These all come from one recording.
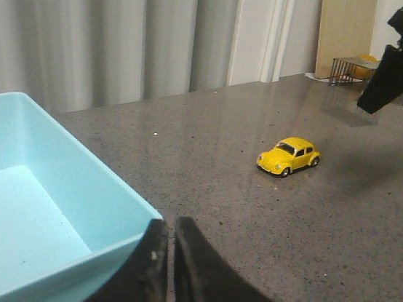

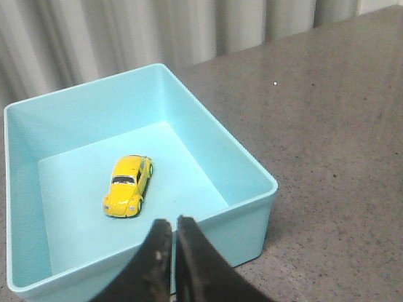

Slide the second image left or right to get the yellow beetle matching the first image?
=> Right
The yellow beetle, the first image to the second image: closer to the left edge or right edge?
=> Left edge
